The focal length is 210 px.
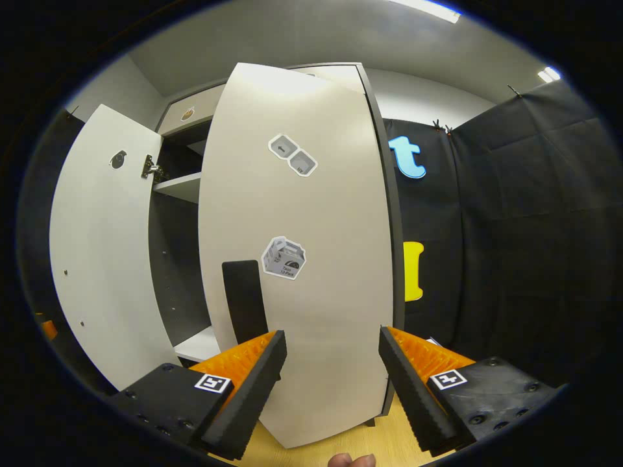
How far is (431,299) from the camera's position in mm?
963

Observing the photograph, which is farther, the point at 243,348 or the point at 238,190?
the point at 238,190

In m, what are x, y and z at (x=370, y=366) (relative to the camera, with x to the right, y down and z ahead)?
(0.098, 0.264, 0.285)

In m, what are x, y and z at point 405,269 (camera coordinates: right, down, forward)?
(0.480, 0.208, 0.971)

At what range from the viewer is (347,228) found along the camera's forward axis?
0.970 feet

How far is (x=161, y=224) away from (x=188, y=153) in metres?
0.253

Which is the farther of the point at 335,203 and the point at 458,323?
the point at 458,323

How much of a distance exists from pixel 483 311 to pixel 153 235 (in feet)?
4.549

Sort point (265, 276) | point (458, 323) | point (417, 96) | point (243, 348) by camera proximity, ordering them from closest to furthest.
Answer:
point (243, 348) → point (265, 276) → point (458, 323) → point (417, 96)

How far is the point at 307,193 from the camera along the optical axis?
0.291 meters

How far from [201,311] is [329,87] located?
0.699 metres

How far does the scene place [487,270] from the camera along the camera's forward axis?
0.768 metres

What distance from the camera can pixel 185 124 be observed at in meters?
0.350

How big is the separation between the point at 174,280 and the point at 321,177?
424 millimetres

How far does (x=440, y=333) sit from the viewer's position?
0.951 meters

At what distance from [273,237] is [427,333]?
3.895 feet

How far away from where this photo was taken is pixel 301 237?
285mm

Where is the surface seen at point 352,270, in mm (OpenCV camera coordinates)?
(59, 60, 292)

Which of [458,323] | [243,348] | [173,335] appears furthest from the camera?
[458,323]

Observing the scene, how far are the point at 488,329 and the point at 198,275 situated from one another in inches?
52.16

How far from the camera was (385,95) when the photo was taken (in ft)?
4.366

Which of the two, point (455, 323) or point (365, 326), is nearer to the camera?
point (365, 326)

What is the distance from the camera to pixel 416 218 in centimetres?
97.5
